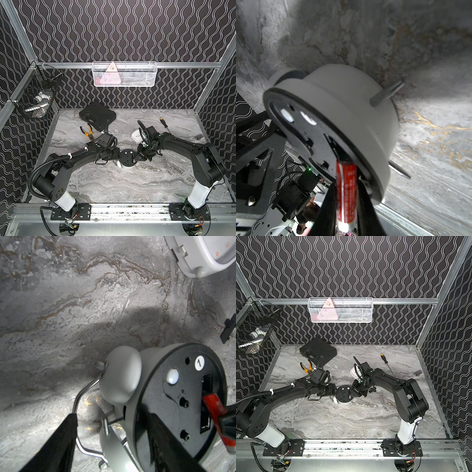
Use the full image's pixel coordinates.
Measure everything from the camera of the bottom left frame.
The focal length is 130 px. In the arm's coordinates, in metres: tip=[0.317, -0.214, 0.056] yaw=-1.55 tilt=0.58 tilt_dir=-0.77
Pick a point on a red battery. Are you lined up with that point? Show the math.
Red battery: pixel (215, 405)
Spot straight below the gripper: (94, 397)
Offset right in the picture ≈ 0.100 m
Offset up in the picture ≈ -0.003 m
Picture right, in the arm's axes = (cos(yaw), sin(yaw)) = (cos(-1.55), sin(-1.55)) = (0.021, -1.000)
Picture up, in the arm's axes = (-sin(yaw), cos(yaw)) = (1.000, 0.021)
Move = offset right × picture right + offset up × picture up = 0.100 × (0.021, -1.000) + (-0.003) × (1.000, 0.021) = (-0.001, -0.100) m
Target = tip + move = (0.317, -0.214) + (-0.001, -0.100) = (0.316, -0.314) m
Length of the move = √((-0.001)² + (-0.100)²) = 0.100 m
Lined up (within 0.02 m)? 0.100 ≥ 0.02, so no
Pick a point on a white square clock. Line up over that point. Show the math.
White square clock: pixel (208, 254)
Spot straight below the gripper: (94, 397)
Offset right in the picture ≈ 0.111 m
Offset up in the picture ≈ 0.137 m
Picture right, in the arm's axes = (cos(yaw), sin(yaw)) = (cos(-1.55), sin(-1.55)) = (0.021, -1.000)
Picture up, in the arm's axes = (-sin(yaw), cos(yaw)) = (1.000, 0.021)
Move = offset right × picture right + offset up × picture up = 0.111 × (0.021, -1.000) + 0.137 × (1.000, 0.021) = (0.139, -0.108) m
Target = tip + move = (0.317, -0.214) + (0.139, -0.108) = (0.456, -0.322) m
Length of the move = √(0.139² + (-0.108)²) = 0.176 m
Already lined up (within 0.02 m)? 0.176 ≥ 0.02, so no
